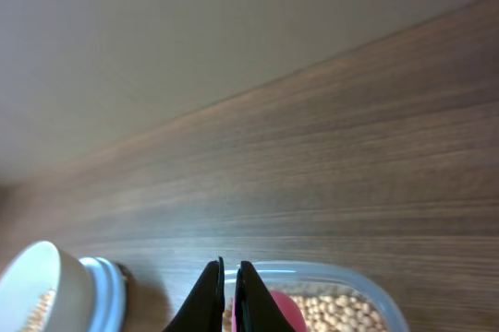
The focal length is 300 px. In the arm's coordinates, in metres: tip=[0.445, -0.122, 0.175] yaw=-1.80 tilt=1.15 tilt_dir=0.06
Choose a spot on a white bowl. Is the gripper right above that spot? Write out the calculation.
White bowl: pixel (43, 268)
Spot straight below the gripper: below the picture
Gap right in the picture ≈ -0.393 m
Gap up in the picture ≈ 0.100 m
Picture right, in the arm's axes = (cos(yaw), sin(yaw)) = (cos(-1.80), sin(-1.80)) = (-0.227, -0.974)
Picture up, in the arm's axes = (-sin(yaw), cos(yaw)) = (0.974, -0.227)
Move = gap right × picture right + gap up × picture up = -0.393 × (-0.227, -0.974) + 0.100 × (0.974, -0.227) = (0.187, 0.360) m
Target = tip + move = (0.445, -0.122) + (0.187, 0.360) = (0.632, 0.238) m
Distance to move = √(0.187² + 0.360²) = 0.406 m
Lined up (within 0.02 m)? 0.406 ≥ 0.02, so no
